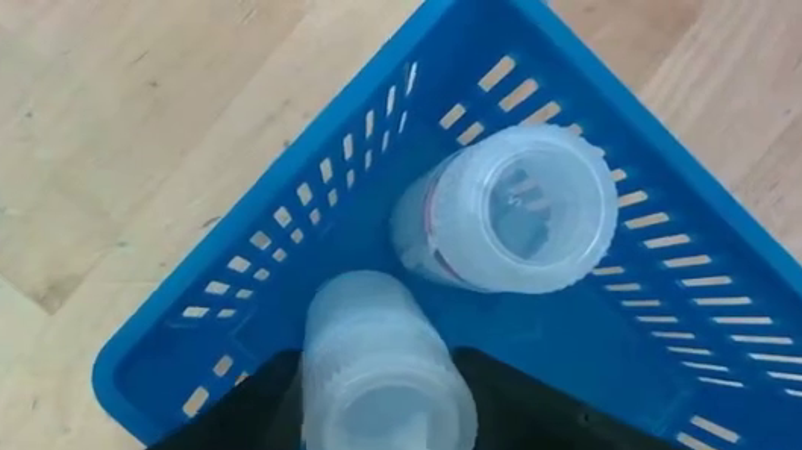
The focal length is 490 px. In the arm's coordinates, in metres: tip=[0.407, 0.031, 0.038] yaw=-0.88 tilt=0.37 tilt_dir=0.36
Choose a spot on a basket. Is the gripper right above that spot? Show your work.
Basket: pixel (681, 328)
Where the gripper would land: (378, 363)
Offset right in the picture ~ 0.089 m
Offset up in the picture ~ 0.006 m
Picture right, in the arm's axes = (cos(yaw), sin(yaw)) = (cos(-0.88), sin(-0.88)) = (0.637, -0.771)
Picture up, in the arm's axes = (-sin(yaw), cos(yaw)) = (0.771, 0.637)
Move = offset right * picture right + offset up * picture up = 0.089 * (0.637, -0.771) + 0.006 * (0.771, 0.637) = (0.061, -0.065) m
New position = tip + move = (0.407, 0.031) + (0.061, -0.065) = (0.468, -0.034) m
Distance to move = sqrt(0.061**2 + (-0.065)**2) = 0.089 m
Lined up (within 0.02 m)? 0.089 >= 0.02, so no
